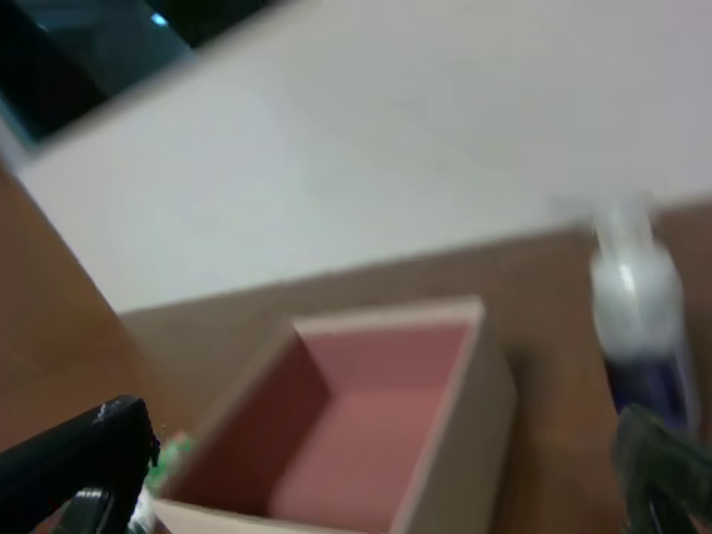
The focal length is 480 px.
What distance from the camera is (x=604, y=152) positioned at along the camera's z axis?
0.521 m

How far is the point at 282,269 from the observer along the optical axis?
2.713ft

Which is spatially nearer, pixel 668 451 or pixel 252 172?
pixel 668 451

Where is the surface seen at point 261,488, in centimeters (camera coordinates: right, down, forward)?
(-7.5, 17.8, 39.0)

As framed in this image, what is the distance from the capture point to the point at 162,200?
85.9 cm

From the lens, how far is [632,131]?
1.637 ft

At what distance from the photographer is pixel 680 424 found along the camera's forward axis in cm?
26.2

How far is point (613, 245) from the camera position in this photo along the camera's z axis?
244mm

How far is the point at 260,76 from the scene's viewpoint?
2.129 ft

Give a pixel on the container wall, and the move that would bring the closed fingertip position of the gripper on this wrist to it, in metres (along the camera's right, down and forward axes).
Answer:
(476, 416), offset (0.073, 0.060, 0.206)

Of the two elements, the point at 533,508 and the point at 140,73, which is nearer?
the point at 533,508

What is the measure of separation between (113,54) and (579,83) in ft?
2.352

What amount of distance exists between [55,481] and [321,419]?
0.402m

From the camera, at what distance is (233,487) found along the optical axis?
14.50 inches

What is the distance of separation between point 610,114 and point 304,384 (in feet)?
1.381

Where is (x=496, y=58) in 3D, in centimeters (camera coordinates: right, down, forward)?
(15.3, -22.7, 51.5)

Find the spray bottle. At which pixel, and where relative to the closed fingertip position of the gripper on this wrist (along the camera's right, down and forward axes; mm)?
(643, 327), offset (144, -3, 146)

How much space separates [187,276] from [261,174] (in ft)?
1.051

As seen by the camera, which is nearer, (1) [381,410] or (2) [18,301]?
(1) [381,410]
